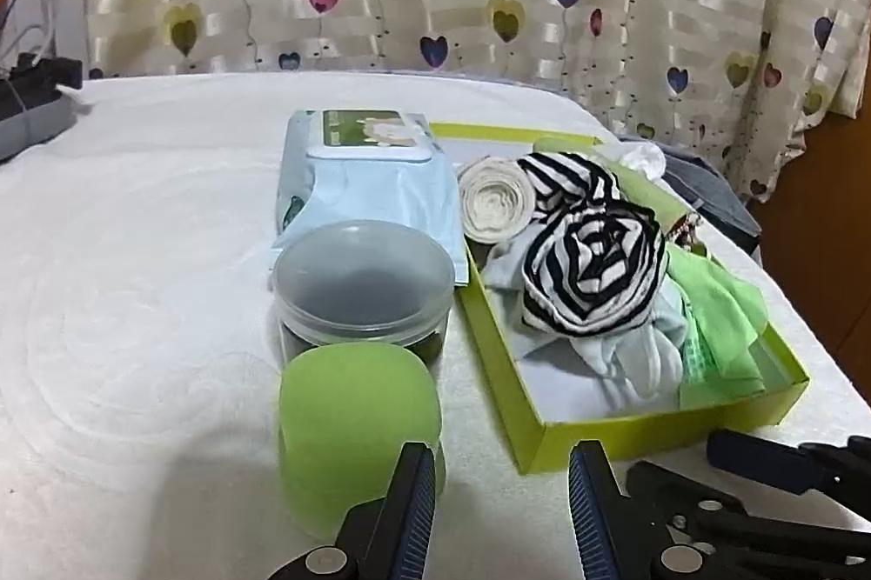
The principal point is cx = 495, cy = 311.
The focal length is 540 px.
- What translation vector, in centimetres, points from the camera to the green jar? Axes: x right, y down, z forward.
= [-3.8, 3.0, 14.5]
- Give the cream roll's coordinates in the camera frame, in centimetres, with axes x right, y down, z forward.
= [-0.1, -6.1, 27.1]
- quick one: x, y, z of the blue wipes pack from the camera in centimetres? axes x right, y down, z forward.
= [-6.5, -6.9, 24.3]
